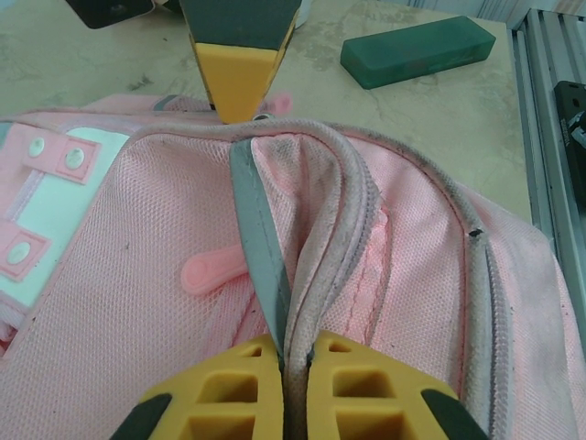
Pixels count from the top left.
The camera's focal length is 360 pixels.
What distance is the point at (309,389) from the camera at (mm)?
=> roughly 64 mm
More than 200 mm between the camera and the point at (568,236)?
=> yep
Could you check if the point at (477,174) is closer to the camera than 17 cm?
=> nope
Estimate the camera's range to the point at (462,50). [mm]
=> roughly 454 mm
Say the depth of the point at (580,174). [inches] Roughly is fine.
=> roughly 14 in
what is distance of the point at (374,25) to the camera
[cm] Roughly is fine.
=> roughly 52 cm
